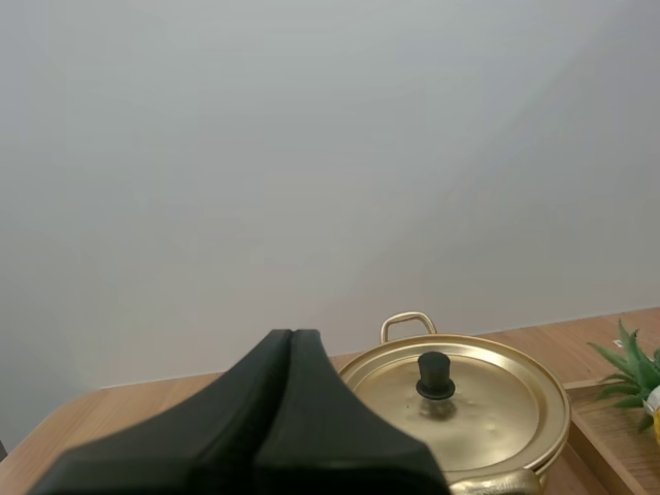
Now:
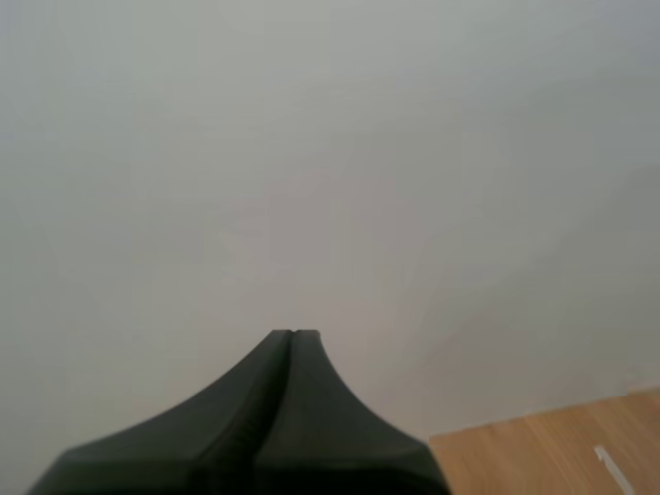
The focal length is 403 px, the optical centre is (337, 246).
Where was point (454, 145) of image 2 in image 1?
out of view
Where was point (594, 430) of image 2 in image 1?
[612, 330]
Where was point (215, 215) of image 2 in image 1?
[240, 33]
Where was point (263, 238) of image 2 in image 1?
[276, 61]
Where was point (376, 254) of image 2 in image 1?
[372, 88]
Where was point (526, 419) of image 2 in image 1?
[538, 327]
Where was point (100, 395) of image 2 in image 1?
[117, 230]
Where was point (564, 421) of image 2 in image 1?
[580, 327]
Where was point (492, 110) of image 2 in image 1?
out of view
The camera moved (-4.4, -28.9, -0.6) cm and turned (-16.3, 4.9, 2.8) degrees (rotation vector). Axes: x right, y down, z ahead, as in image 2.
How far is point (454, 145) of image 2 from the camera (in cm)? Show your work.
Same point in image 1: out of view, so can't triangulate
Estimated depth ≈ 32.0 cm
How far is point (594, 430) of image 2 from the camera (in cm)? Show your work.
Same point in image 1: (612, 330)
Lens distortion: small
Without the rotation = (612, 330) rotated by (16.3, -4.9, -2.8) degrees = (562, 201)
Parallax in y = 201 - 430 = -229 px
Pixels from centre = 201 - 246 = -45 px
Depth = (focal length × move down - pixels from centre × move ahead) / parallax = (403 × (-28.9) - (-45) × (-0.6)) / (-229) = (-11646.7 - 27) / (-229) = -11673.7 / (-229) = 51.0 cm
